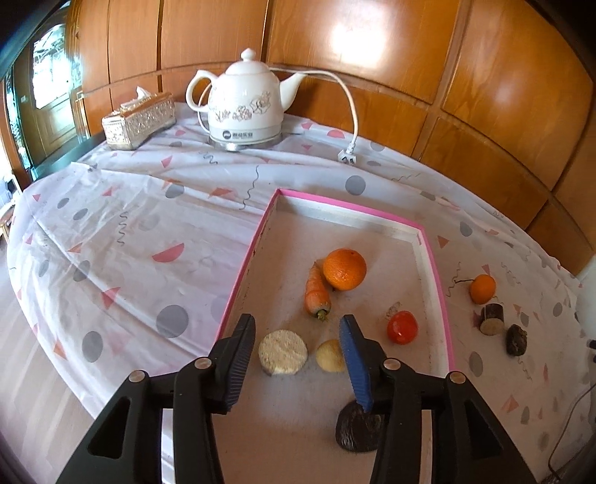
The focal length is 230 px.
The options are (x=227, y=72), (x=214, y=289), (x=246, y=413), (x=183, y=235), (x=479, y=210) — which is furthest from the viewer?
(x=479, y=210)

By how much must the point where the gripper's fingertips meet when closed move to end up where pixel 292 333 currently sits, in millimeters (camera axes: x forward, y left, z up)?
(25, 3, -18)

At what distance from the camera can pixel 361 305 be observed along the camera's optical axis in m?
0.207

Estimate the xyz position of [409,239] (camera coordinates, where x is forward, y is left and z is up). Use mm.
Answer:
(270, -146, 25)

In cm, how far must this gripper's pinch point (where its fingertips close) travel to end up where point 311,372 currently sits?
6.3

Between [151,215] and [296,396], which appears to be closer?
[296,396]

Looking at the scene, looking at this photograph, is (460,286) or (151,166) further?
(151,166)

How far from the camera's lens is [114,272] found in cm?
19.1

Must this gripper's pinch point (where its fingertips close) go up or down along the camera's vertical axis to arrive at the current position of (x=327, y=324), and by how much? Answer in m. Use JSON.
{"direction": "down", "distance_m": 0.021}

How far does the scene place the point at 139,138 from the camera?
38.2cm

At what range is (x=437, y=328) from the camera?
0.598ft

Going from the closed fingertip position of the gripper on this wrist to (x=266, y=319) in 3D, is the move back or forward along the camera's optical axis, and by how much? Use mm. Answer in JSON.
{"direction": "forward", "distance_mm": 55}

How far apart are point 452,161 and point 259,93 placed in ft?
1.372

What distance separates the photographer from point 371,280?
228mm

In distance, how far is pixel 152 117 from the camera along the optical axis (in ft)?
1.259

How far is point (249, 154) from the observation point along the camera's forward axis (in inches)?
14.30

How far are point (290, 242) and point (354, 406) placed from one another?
0.559ft

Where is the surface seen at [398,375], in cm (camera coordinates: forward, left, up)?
(6.8, -3.6, -4.1)

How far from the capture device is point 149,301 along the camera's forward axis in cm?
18.0

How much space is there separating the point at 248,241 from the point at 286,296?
7.9 cm

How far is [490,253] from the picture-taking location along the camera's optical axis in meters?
0.314

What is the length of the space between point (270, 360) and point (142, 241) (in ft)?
0.664

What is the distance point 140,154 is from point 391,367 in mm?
515

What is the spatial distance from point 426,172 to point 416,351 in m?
0.379

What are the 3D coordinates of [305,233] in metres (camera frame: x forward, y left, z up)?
(0.256, -0.010, 0.030)

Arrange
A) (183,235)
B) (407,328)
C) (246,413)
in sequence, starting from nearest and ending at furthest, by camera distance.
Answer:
(246,413) < (407,328) < (183,235)

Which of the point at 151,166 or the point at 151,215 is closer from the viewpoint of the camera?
the point at 151,215
